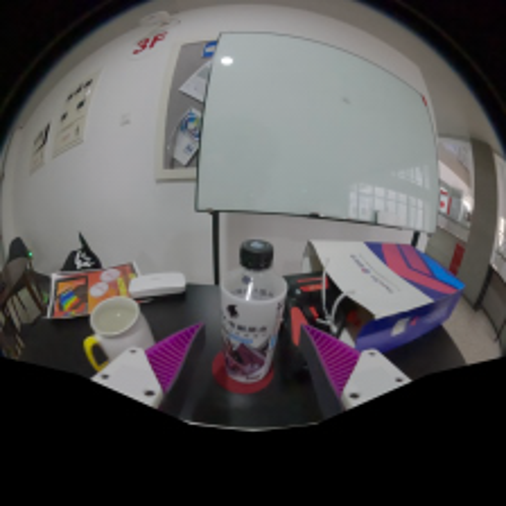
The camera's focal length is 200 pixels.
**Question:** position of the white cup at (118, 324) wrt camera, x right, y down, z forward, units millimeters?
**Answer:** (-183, 97, 207)

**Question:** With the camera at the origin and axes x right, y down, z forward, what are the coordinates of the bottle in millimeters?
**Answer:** (1, 38, 165)

